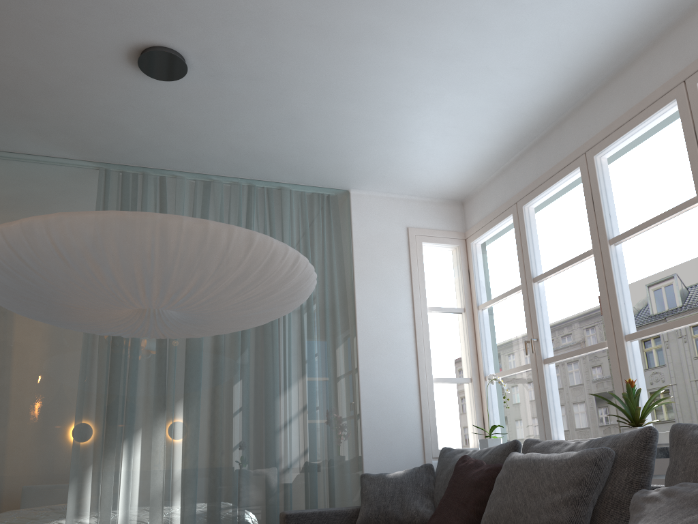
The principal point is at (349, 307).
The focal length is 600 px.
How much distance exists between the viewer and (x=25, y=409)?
3.44 meters

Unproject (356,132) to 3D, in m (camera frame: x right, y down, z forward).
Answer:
(0.04, -1.09, 3.73)

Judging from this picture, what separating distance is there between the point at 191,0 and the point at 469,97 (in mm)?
1598

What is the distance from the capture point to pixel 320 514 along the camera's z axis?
11.4 feet

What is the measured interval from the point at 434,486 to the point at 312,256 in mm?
1764

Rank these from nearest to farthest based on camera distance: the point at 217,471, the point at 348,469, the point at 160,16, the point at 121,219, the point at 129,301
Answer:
the point at 121,219, the point at 129,301, the point at 160,16, the point at 217,471, the point at 348,469

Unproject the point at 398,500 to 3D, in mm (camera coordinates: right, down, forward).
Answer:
(279, 1091, 3409)

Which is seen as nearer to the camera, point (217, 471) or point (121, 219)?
point (121, 219)

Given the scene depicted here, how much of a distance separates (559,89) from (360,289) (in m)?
1.81

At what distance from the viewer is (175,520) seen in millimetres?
3543

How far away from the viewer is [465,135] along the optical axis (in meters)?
3.83

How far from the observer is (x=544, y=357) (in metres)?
20.8

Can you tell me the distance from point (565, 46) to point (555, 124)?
2.41 ft

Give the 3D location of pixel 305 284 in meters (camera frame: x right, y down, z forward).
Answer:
(-0.19, -0.10, 2.64)

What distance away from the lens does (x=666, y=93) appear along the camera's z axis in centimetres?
294

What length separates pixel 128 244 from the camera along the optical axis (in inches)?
80.8

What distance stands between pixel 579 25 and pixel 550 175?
1.01 metres

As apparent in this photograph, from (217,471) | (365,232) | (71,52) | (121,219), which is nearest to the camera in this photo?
(121,219)

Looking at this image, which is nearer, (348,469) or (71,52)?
(71,52)

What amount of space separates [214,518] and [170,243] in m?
2.14

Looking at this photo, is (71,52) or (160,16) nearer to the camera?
(160,16)

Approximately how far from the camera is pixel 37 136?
3.63 metres

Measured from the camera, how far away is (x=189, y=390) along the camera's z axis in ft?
12.3
